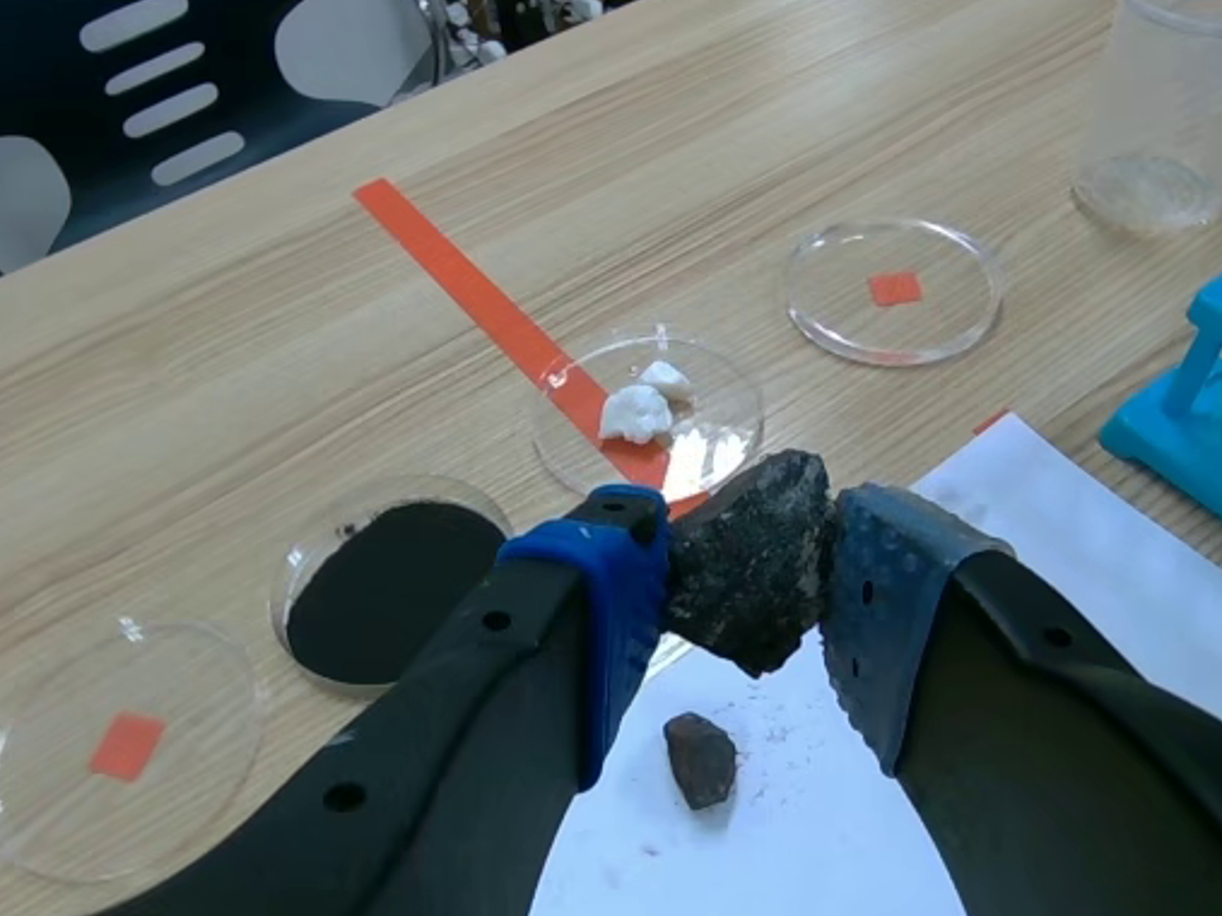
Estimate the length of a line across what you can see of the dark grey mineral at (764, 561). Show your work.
Real size: about 2.5 cm
Endpoints: (672, 552), (828, 568)
Size in pixels = sqrt((828 - 672)^2 + (568 - 552)^2) = 157 px
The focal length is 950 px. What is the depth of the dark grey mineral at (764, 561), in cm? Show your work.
Depth = focal length * real size / size in pixels = 950 * 2.5 / 157 = 15.1 cm
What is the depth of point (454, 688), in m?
0.091
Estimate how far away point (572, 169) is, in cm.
48.2
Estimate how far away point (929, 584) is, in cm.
11.7
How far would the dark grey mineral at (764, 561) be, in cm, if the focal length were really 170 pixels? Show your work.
Depth = focal length * real size / size in pixels = 170 * 2.5 / 157 = 2.7 cm
